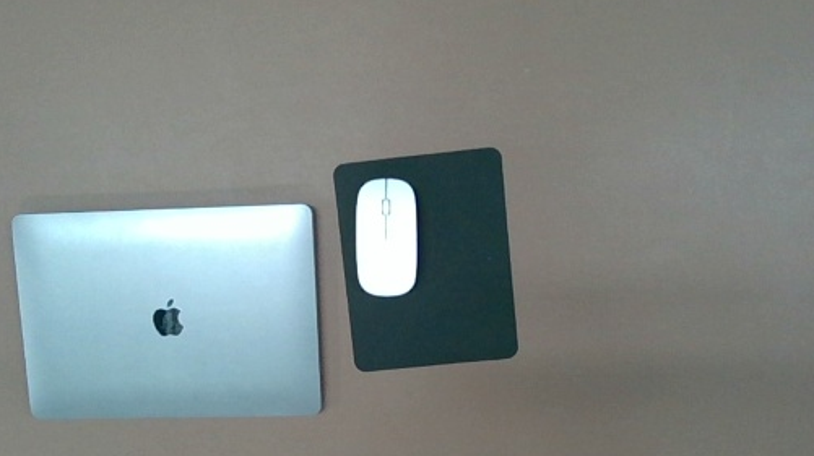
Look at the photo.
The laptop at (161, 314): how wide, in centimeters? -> 21.0
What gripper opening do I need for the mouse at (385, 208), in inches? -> 2.3
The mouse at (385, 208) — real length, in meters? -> 0.114
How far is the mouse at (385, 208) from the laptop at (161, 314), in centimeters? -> 24.9
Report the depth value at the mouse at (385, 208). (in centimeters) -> 61.2
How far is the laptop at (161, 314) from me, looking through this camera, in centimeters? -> 63.3
